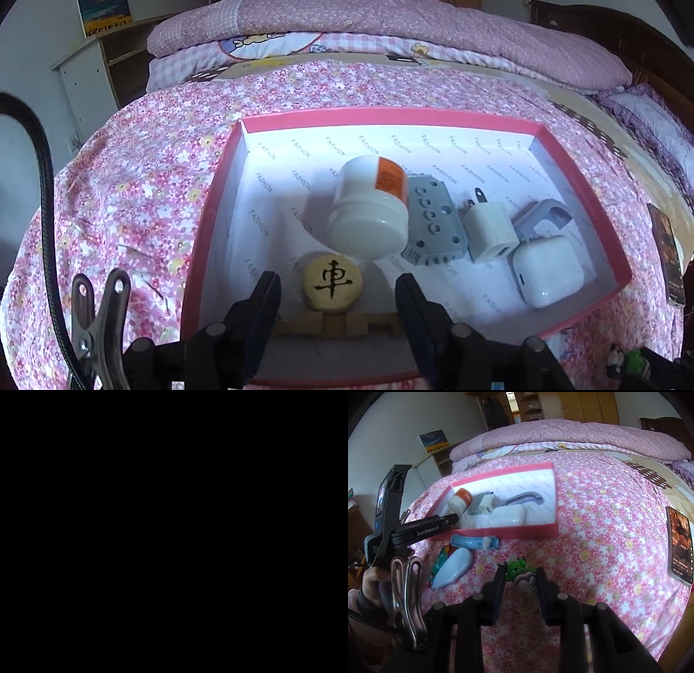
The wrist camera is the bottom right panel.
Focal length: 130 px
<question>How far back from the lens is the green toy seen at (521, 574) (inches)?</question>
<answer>4.3 in</answer>
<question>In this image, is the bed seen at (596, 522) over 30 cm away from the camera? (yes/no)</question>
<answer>No</answer>
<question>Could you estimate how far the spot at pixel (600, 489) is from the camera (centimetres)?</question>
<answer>21.1 cm</answer>
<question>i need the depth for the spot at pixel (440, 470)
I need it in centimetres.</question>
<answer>112.7 cm</answer>
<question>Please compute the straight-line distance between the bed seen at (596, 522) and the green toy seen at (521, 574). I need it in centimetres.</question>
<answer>13.7 cm</answer>
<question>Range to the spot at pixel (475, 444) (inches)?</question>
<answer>26.3 in</answer>
